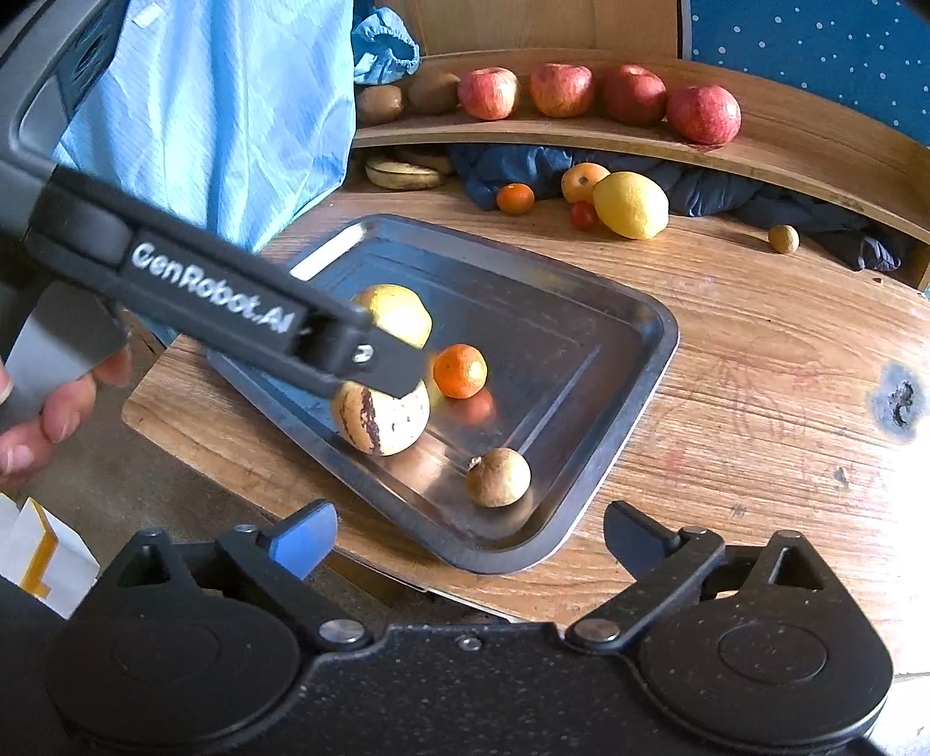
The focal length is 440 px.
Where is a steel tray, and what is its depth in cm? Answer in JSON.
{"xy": [650, 372], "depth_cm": 21.9}
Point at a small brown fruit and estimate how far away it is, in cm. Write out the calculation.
Location: (499, 476)
Opposite edges: (469, 493), (528, 464)
Size in the image = √((528 − 469)² + (493 − 464)²) = 66 px
Real size ≈ 2.9 cm
Depth = focal length × real size ÷ size in the image = 440 × 2.9 ÷ 66 = 19.3 cm
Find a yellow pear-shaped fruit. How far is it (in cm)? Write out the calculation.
Location: (401, 310)
Opposite edges: (363, 291), (431, 329)
Size in the image = √((431 − 363)² + (329 − 291)²) = 78 px
Real size ≈ 4.5 cm
Depth = focal length × real size ÷ size in the image = 440 × 4.5 ÷ 78 = 25.4 cm
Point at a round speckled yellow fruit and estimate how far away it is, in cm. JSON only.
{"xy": [381, 421], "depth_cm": 19.4}
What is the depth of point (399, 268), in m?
0.329
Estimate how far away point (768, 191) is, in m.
0.289
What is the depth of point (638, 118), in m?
0.312
